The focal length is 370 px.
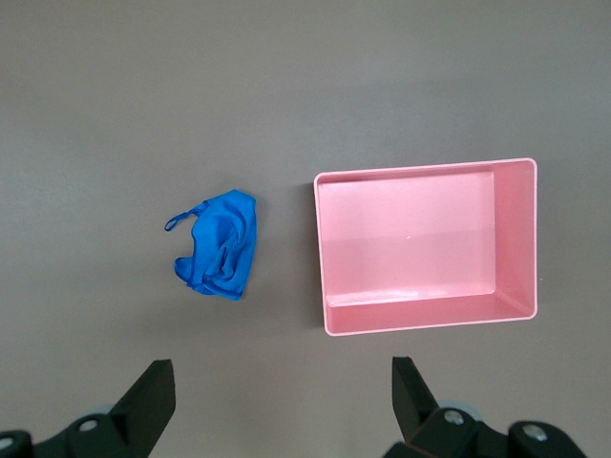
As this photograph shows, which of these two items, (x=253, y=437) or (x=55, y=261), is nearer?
(x=55, y=261)

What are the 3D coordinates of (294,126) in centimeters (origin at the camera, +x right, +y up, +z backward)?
(-2.2, 17.2, -60.9)

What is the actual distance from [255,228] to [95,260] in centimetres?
28.5

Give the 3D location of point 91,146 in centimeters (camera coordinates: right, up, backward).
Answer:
(-36.0, 14.0, -60.8)

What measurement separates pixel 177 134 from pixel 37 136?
23.1cm

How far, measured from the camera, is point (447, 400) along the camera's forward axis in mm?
675

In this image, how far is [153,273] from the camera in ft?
2.099

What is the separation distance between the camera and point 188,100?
1.971ft

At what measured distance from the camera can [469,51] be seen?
23.47 inches

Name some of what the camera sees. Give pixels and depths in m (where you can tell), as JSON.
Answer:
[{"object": "wad", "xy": [218, 259], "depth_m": 0.606}, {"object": "pink bin", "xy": [329, 287]}]

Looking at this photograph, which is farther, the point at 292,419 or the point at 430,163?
the point at 292,419

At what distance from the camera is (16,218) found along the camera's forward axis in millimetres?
623

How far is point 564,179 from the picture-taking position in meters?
0.628

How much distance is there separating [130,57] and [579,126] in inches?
29.61

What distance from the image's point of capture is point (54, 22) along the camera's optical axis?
1.906 feet

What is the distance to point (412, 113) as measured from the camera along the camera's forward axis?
60.8 cm

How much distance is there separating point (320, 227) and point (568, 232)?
0.441 meters
